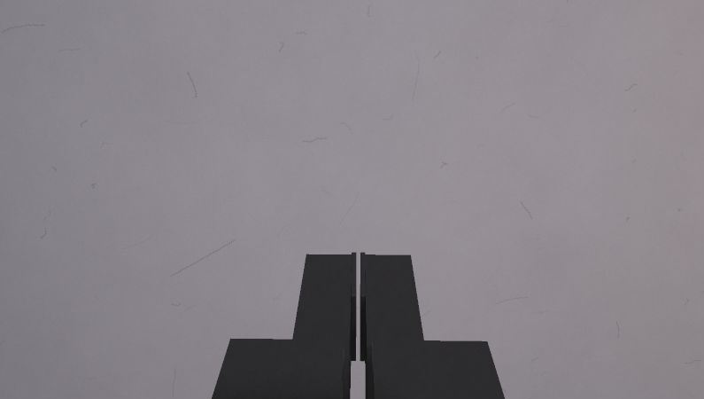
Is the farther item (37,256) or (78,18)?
(37,256)

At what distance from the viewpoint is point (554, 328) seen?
0.26 metres

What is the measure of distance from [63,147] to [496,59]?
0.598 ft

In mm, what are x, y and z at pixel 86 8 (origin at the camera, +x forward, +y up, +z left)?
(187, 72, 100)

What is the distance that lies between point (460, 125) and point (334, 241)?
0.251 ft

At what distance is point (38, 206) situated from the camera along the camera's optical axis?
20.7cm

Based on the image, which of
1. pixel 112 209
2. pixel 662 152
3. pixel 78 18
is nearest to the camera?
pixel 78 18

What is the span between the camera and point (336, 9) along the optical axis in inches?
7.78

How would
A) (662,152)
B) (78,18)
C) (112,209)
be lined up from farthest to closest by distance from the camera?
(662,152) → (112,209) → (78,18)

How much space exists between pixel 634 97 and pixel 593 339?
125 millimetres

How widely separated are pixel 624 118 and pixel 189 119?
191mm

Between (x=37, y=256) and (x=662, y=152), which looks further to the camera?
(x=662, y=152)

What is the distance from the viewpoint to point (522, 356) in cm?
26.2

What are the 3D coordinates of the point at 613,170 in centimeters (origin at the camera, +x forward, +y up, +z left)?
(23.4, 1.3, -12.2)

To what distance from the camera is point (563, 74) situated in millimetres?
217

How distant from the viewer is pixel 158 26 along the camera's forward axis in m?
0.19

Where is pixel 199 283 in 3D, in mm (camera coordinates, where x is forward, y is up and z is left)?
(227, -38, 69)

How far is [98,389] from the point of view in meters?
0.24

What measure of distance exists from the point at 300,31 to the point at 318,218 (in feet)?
0.26

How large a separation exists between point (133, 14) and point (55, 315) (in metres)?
0.14

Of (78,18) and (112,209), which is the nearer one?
(78,18)

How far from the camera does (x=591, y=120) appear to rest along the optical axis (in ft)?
0.74

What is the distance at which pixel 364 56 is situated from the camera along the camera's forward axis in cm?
20.5
